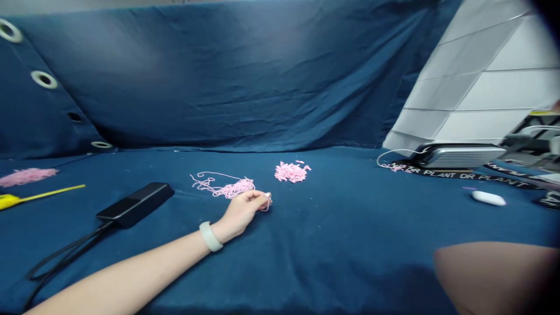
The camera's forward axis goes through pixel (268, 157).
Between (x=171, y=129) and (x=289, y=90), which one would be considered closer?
(x=289, y=90)

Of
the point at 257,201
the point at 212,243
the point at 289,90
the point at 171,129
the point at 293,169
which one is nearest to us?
the point at 212,243

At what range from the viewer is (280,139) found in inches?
26.83

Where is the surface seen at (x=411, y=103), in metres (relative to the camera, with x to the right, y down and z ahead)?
(0.571, -0.285, 0.550)

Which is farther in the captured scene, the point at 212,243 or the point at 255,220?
the point at 255,220

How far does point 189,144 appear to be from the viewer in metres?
0.750

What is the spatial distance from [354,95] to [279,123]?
0.341m

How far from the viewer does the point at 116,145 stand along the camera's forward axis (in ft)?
2.430

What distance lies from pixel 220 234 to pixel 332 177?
0.383 meters

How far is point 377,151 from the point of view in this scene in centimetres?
68.6

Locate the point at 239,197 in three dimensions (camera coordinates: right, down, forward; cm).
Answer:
(-6.1, 11.2, 28.7)

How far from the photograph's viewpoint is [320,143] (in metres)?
0.710

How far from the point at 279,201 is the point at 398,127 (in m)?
0.715

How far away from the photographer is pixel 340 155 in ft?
2.120

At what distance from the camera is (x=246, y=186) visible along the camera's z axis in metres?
0.415

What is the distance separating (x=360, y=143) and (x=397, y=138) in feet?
0.485

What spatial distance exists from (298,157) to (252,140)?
26.1cm

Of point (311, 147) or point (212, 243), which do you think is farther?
point (311, 147)

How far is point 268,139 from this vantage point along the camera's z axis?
0.695 m

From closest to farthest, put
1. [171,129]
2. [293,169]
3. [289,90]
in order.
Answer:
[293,169] < [289,90] < [171,129]

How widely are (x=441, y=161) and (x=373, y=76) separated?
471 millimetres

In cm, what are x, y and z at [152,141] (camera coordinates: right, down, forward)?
(-60.5, -10.5, 71.4)

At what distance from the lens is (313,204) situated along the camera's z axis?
0.345m
